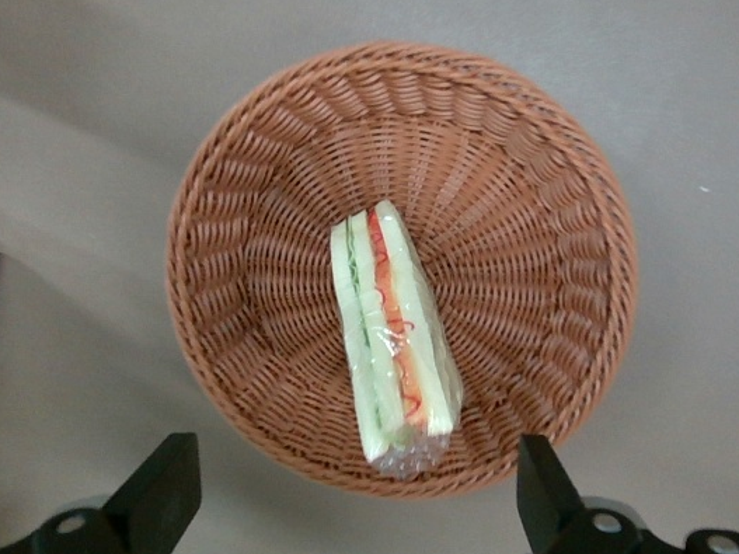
(1) Is pixel (x=539, y=98) located more distant from the camera compared to the basket at pixel (x=246, y=192)?
(a) Yes
(b) No
Solution: b
(2) Does pixel (x=103, y=188) lie farther from the camera than pixel (x=735, y=205)?
(a) No
(b) Yes
Solution: b
(3) So how far is pixel (x=446, y=406) from the basket at pixel (x=246, y=192)?
(a) 40 cm
(b) 4 cm
(c) 19 cm
(d) 9 cm
Solution: c
